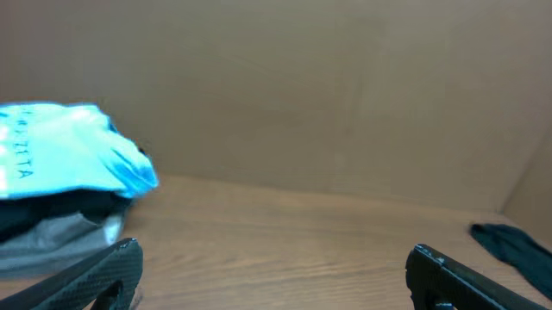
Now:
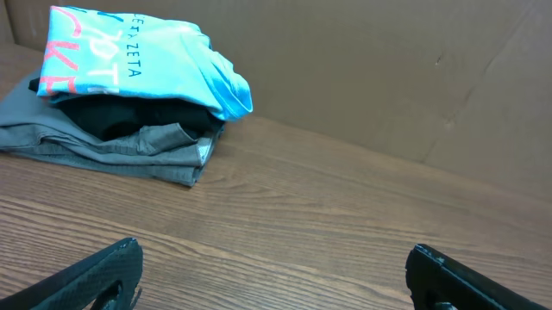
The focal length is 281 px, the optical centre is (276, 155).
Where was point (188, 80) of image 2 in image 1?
[87, 170]
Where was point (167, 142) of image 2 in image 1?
[70, 234]
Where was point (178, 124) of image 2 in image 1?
[79, 214]
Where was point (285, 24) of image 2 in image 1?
[184, 93]
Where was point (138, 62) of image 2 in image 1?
[28, 161]
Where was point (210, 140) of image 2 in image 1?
[118, 218]
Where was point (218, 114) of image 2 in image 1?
[124, 194]
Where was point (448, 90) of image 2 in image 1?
[334, 133]
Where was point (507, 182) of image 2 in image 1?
[395, 198]
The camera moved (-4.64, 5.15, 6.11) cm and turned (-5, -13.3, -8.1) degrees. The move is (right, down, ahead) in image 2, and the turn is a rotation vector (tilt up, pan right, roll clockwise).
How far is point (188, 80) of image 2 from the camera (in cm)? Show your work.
Match in image 1: (87, 170)
Lens distortion: small
Corrected for the turn = (87, 170) rotated by (5, 13.3, 8.1) degrees = (171, 126)
Shift in y = 126 − 80 = 46 px
Pixels from centre = 126 − 155 = -29 px
Depth = (focal length × move down − pixels from centre × move ahead) ÷ shift = (281 × 5.15 − (-29) × 6.11) ÷ 46 = (1447.15 − (-177.19)) ÷ 46 = 1624.34 ÷ 46 = 35.3 cm
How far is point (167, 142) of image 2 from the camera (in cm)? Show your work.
Match in image 1: (70, 234)
Lens distortion: small
Corrected for the turn = (70, 234) rotated by (5, 13.3, 8.1) degrees = (153, 179)
Shift in y = 179 − 142 = 37 px
Pixels from centre = 179 − 155 = 24 px
Depth = (focal length × move down − pixels from centre × move ahead) ÷ shift = (281 × 5.15 − 24 × 6.11) ÷ 37 = (1447.15 − 146.64) ÷ 37 = 1300.51 ÷ 37 = 35.1 cm
